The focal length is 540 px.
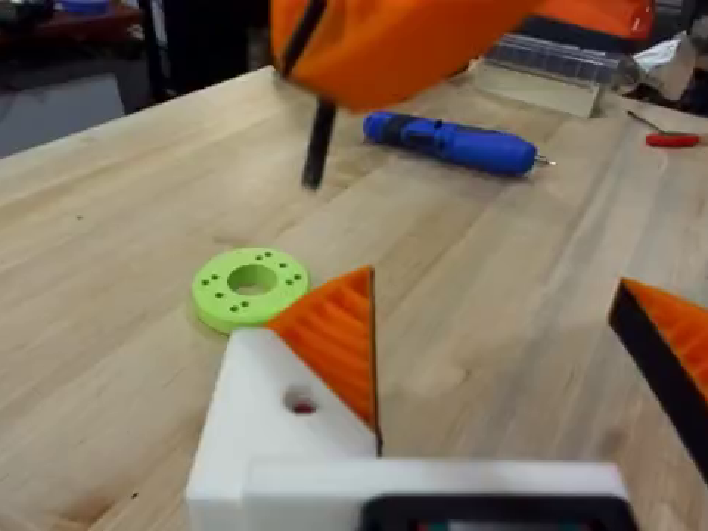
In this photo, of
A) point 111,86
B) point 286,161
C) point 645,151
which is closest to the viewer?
point 286,161

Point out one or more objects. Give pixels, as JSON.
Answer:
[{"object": "small dark screw", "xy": [316, 140]}]

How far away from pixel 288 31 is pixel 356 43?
24mm

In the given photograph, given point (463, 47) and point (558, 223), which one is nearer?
point (463, 47)

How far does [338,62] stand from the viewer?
95 millimetres

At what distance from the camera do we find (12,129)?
4.649 feet

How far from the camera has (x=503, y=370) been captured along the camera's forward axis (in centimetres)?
38.2

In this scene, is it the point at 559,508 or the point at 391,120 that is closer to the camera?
the point at 559,508

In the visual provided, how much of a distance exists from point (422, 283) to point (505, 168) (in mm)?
224

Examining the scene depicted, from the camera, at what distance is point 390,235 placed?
51.2 cm

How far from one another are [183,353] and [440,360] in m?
0.18

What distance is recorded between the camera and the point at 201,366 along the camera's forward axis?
36.9 centimetres

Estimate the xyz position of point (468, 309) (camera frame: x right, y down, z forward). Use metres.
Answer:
(0.093, 0.035, 0.433)

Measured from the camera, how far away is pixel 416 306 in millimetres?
432

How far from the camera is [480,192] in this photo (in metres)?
0.59

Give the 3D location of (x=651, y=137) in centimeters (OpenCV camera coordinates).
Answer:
(40.6, -17.4, 72.2)

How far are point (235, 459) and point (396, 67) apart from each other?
87 mm

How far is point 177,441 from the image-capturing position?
1.058ft
